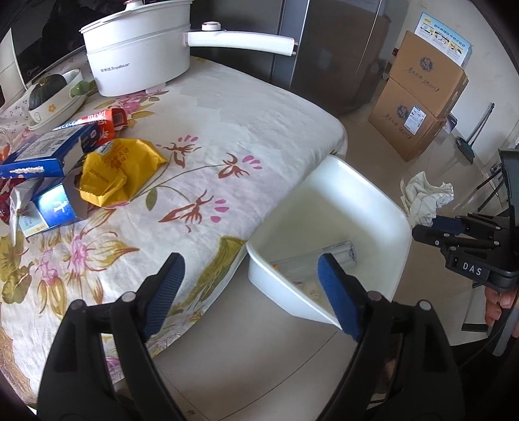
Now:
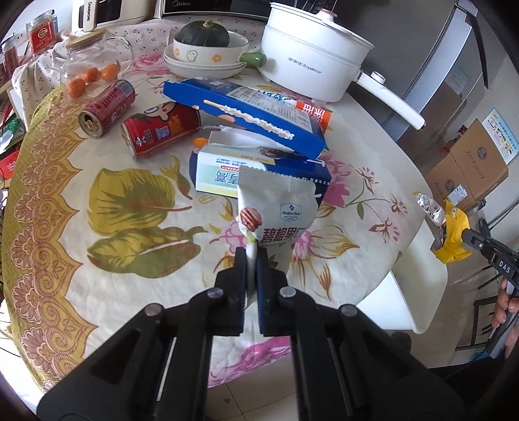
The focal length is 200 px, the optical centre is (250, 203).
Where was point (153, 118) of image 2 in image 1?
[3, 194]
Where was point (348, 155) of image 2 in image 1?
[161, 133]
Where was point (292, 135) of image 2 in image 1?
[42, 167]
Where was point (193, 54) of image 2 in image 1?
[37, 115]
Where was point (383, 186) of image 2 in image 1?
[210, 148]
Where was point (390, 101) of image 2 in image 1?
[234, 43]
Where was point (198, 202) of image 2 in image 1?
[31, 243]
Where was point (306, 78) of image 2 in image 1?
[122, 77]
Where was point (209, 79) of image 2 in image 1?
[23, 145]
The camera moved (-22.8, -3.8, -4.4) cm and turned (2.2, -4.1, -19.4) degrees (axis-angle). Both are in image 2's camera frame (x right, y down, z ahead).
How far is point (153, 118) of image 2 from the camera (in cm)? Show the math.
In image 1: (3, 194)
Lens distortion: too large to triangulate
Estimated depth ≈ 17.8 cm
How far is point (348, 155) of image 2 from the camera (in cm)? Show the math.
In image 1: (161, 133)
Lens distortion: too large to triangulate
Estimated depth ≈ 29.4 cm
